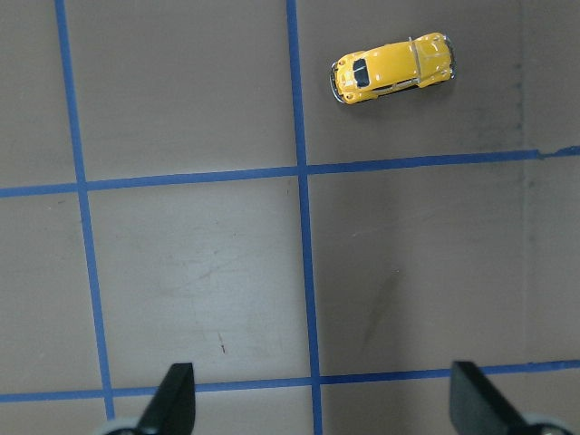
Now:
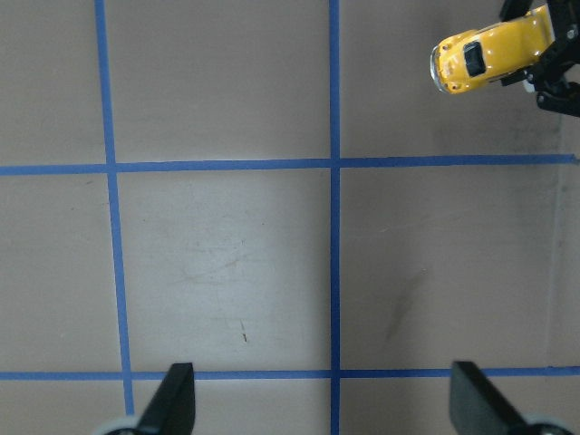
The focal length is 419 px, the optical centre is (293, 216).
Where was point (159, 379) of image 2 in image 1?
[139, 394]
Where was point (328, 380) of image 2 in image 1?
[309, 387]
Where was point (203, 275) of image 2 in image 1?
[178, 289]
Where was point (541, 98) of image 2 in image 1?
moved
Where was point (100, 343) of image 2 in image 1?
[79, 361]
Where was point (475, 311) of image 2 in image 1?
[451, 310]
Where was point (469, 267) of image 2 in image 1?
[442, 267]
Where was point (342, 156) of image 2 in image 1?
[308, 163]
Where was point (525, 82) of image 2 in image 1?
moved
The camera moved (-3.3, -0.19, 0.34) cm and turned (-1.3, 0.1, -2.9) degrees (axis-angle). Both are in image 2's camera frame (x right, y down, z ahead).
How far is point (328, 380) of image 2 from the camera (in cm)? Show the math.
In image 1: (309, 387)
Lens distortion: small
With the camera's turn undone = (309, 387) rotated by (1.3, -0.1, 2.9) degrees = (300, 377)
Disparity in x = 300 - 328 = -28 px
Pixels from centre = 300 - 293 = 7 px
Depth = (focal length * move right - pixels from centre * move ahead) / disparity = (419 * (-3.3) - 7 * 0.34) / (-28) = (-1382.7 - 2.38) / (-28) = -1385.08 / (-28) = 49.5 cm
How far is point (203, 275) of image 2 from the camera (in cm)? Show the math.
In image 1: (178, 289)
Lens distortion: small
With the camera's turn undone = (178, 289) rotated by (1.3, -0.1, 2.9) degrees = (174, 273)
Disparity in x = 174 - 203 = -29 px
Pixels from centre = 174 - 293 = -119 px
Depth = (focal length * move right - pixels from centre * move ahead) / disparity = (419 * (-3.3) - (-119) * 0.34) / (-29) = (-1382.7 - (-40.46)) / (-29) = -1342.24 / (-29) = 46.3 cm
